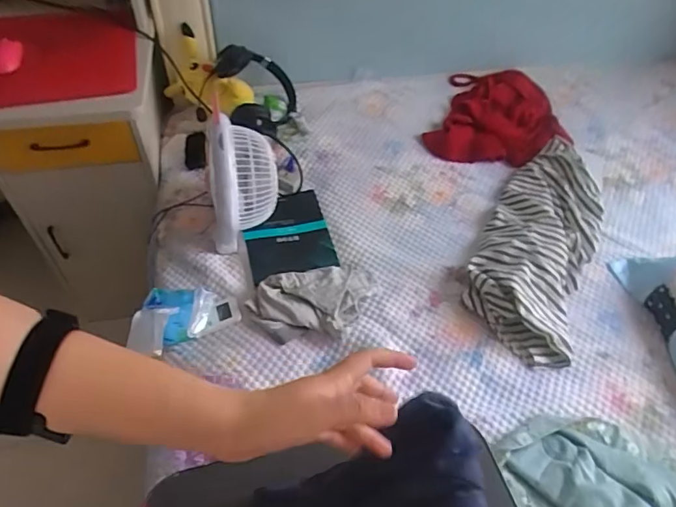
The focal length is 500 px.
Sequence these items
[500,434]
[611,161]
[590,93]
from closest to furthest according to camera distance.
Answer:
1. [500,434]
2. [611,161]
3. [590,93]

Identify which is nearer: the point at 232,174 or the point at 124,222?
the point at 232,174

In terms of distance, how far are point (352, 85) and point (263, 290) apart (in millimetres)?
706

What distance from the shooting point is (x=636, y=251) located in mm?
1168

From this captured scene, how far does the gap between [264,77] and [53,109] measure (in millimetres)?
580

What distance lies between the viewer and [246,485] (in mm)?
534

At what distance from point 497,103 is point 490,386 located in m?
0.809

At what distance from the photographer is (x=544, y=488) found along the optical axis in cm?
80.4

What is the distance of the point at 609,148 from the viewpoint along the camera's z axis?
4.552ft

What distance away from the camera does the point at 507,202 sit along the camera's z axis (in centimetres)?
123.2

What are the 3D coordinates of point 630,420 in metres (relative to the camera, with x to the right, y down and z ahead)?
(0.529, 0.301, 0.906)

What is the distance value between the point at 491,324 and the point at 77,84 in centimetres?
111.8

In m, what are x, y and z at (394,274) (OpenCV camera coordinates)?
(0.124, 0.045, 1.100)

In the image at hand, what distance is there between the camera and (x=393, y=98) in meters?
1.398

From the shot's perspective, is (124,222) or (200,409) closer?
(200,409)

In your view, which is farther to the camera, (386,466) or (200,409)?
(386,466)

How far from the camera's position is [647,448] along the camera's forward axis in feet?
2.857

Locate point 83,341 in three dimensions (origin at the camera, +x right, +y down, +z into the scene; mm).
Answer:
(-179, 62, 352)

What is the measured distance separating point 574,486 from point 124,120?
108.3 centimetres

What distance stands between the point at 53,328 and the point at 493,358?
81.3 centimetres

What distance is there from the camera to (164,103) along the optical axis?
1481 millimetres

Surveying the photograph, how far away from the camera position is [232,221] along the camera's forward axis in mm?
1020

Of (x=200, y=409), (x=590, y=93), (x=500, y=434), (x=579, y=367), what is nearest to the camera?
(x=200, y=409)
